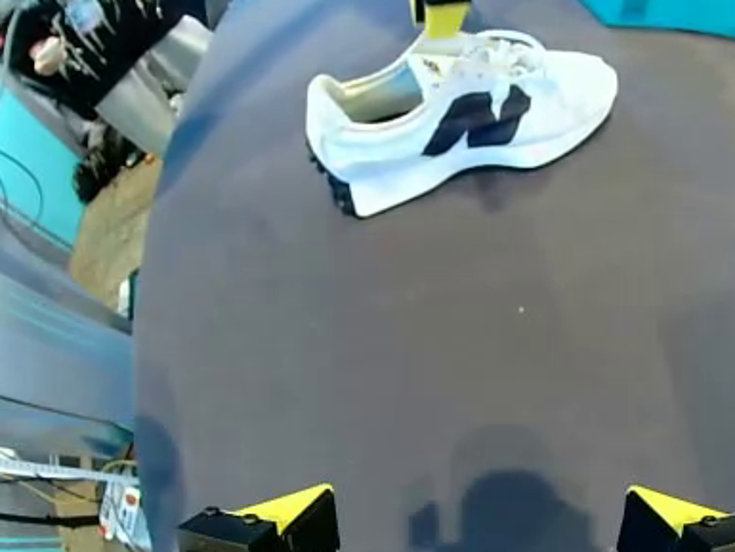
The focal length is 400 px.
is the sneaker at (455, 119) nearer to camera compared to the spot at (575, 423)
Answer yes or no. No
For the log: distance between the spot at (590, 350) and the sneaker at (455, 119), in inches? Best guess: 8.0 inches.
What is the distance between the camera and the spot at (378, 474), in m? Its depth is about 0.264 metres.
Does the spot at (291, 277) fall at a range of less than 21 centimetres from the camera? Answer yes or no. No
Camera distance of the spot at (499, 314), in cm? Roughly 28.6 centimetres.
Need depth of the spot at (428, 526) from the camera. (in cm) Depth: 23.8 centimetres.
